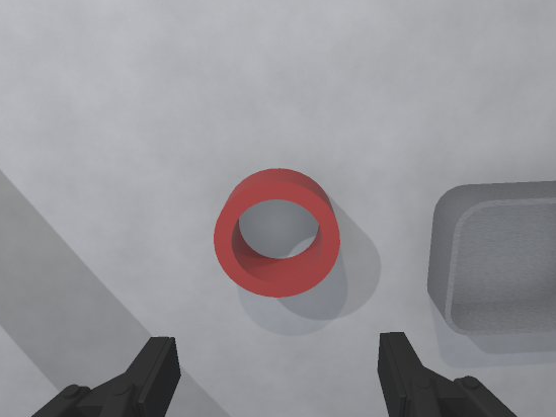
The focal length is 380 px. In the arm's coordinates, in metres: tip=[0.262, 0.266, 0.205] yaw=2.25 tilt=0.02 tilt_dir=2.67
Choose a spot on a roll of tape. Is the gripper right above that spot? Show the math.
Roll of tape: pixel (269, 269)
Spot straight below the gripper: (286, 194)
Offset right in the picture ~ -0.017 m
Offset up in the picture ~ -0.064 m
Picture right, in the arm's axes = (cos(yaw), sin(yaw)) = (cos(2.25), sin(2.25)) = (-0.628, 0.778)
Picture up, in the arm's axes = (-sin(yaw), cos(yaw)) = (-0.778, -0.628)
Move = offset right * picture right + offset up * picture up = -0.017 * (-0.628, 0.778) + (-0.064) * (-0.778, -0.628) = (0.060, 0.027) m
Goal = tip + move = (0.262, 0.266) + (0.060, 0.027) = (0.322, 0.293) m
Length of the move = sqrt(0.060**2 + 0.027**2) = 0.066 m
Lined up (within 0.02 m)? 0.066 >= 0.02, so no
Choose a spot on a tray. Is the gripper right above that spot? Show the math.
Tray: pixel (525, 256)
Spot straight below the gripper: (286, 194)
Offset right in the picture ~ 0.237 m
Offset up in the picture ~ -0.069 m
Picture right, in the arm's axes = (cos(yaw), sin(yaw)) = (cos(2.25), sin(2.25)) = (-0.628, 0.778)
Picture up, in the arm's axes = (-sin(yaw), cos(yaw)) = (-0.778, -0.628)
Move = offset right * picture right + offset up * picture up = 0.237 * (-0.628, 0.778) + (-0.069) * (-0.778, -0.628) = (-0.095, 0.228) m
Goal = tip + move = (0.262, 0.266) + (-0.095, 0.228) = (0.167, 0.494) m
Length of the move = sqrt((-0.095)**2 + 0.228**2) = 0.247 m
Lined up (within 0.02 m)? 0.247 >= 0.02, so no
